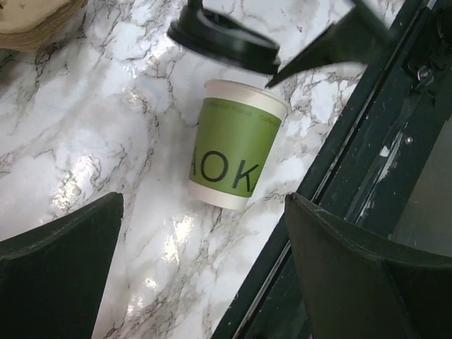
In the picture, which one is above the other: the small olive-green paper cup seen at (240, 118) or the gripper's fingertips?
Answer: the small olive-green paper cup seen at (240, 118)
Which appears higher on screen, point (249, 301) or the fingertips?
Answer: the fingertips
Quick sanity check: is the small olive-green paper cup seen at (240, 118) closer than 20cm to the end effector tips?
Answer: yes
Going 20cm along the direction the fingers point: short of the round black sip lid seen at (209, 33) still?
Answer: no
